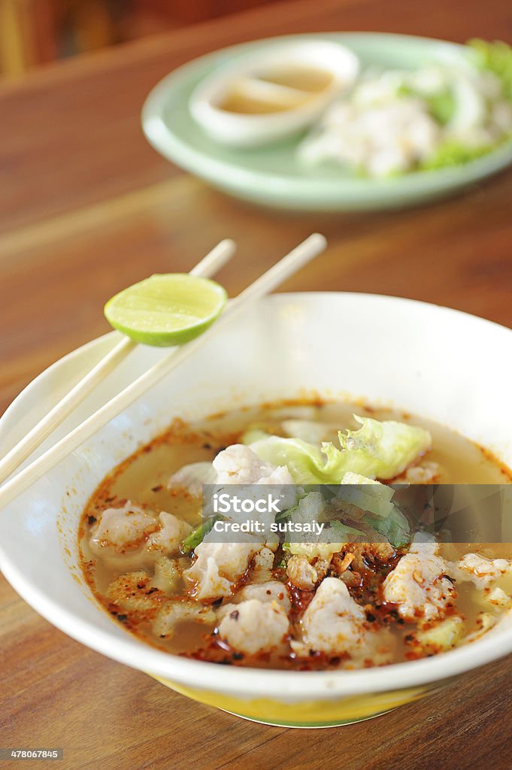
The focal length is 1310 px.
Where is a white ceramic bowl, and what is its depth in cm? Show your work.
Location: (274, 120)
Endpoints: (198, 122), (356, 57)
Apparent size = √((356 − 198)² + (122 − 57)²) = 171 px
Real size ≈ 8.4 cm
Depth = focal length × real size ÷ apparent size = 1310 × 8.4 ÷ 171 = 64.4 cm
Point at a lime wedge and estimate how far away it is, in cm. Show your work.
Location: (165, 308)
Endpoints: (107, 319), (225, 298)
Apparent size = √((225 − 107)² + (319 − 298)²) = 120 px
Real size ≈ 3.9 cm
Depth = focal length × real size ÷ apparent size = 1310 × 3.9 ÷ 120 = 42.6 cm
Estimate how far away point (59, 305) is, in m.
0.522
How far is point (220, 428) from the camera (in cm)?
43.0
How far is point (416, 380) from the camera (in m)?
0.430
